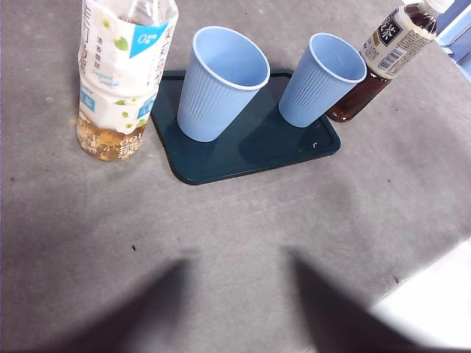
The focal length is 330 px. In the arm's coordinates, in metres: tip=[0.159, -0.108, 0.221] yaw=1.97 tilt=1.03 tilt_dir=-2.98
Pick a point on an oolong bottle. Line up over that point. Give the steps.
Oolong bottle: at (121, 73)
Where the gripper would land: (155, 350)
Offset right in the picture ~ -0.067 m
Offset up in the picture ~ 0.157 m
Picture right, in the arm's axes = (cos(yaw), sin(yaw)) = (cos(1.97), sin(1.97)) = (-0.389, 0.921)
Picture up, in the arm's axes = (-sin(yaw), cos(yaw)) = (-0.921, -0.389)
Move = offset right * picture right + offset up * picture up = -0.067 * (-0.389, 0.921) + 0.157 * (-0.921, -0.389) = (-0.119, -0.123) m
Target = tip + move = (0.159, -0.108) + (-0.119, -0.123) = (0.040, -0.231) m
Distance to move = sqrt((-0.119)**2 + (-0.123)**2) = 0.171 m
Lined up already (within 0.02 m)? 0.171 >= 0.02, so no
